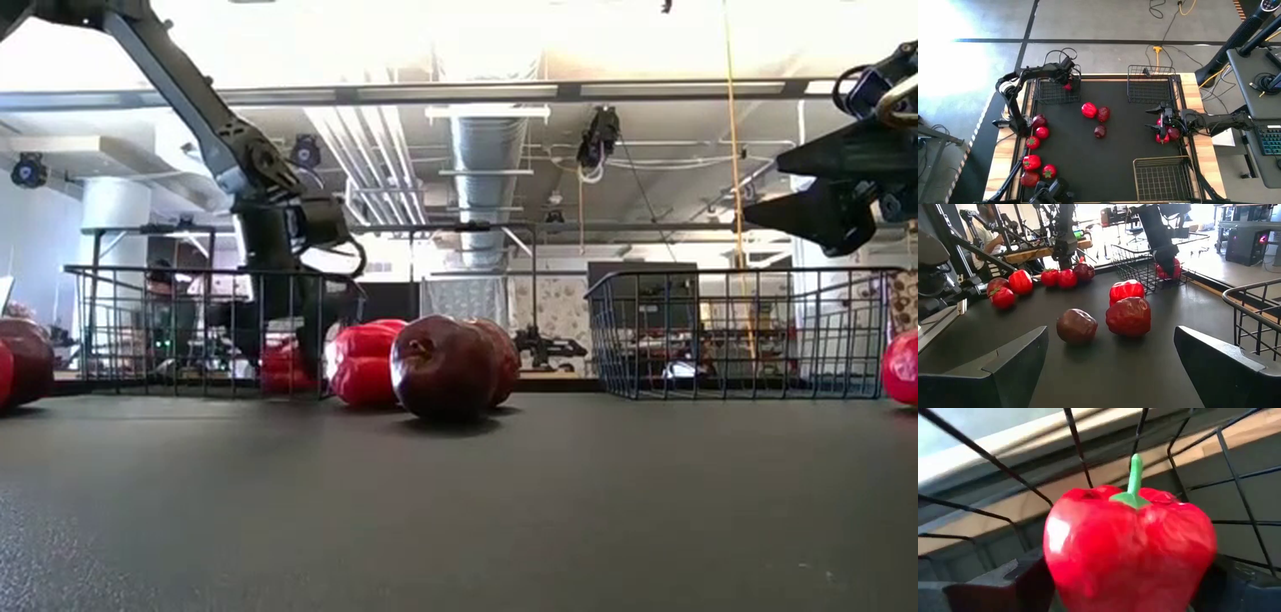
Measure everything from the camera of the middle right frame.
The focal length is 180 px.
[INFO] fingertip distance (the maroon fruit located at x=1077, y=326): 240mm
